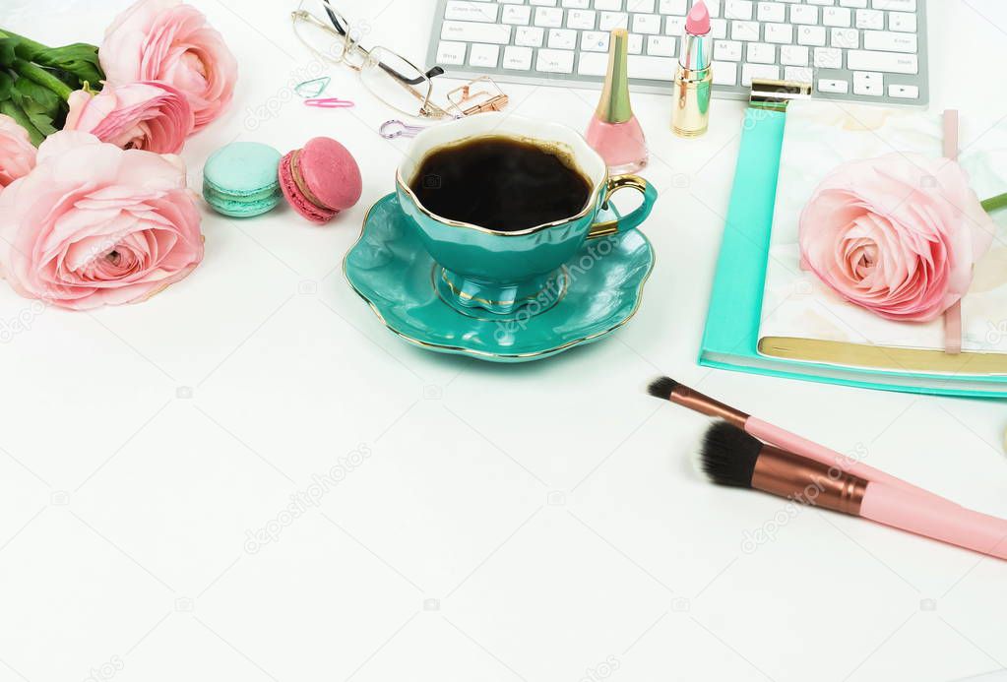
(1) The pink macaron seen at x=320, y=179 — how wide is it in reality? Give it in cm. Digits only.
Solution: 4.0
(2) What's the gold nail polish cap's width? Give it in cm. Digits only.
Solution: 1.2
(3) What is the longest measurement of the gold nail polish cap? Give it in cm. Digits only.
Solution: 4.9
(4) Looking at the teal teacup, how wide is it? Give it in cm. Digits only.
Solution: 9.3
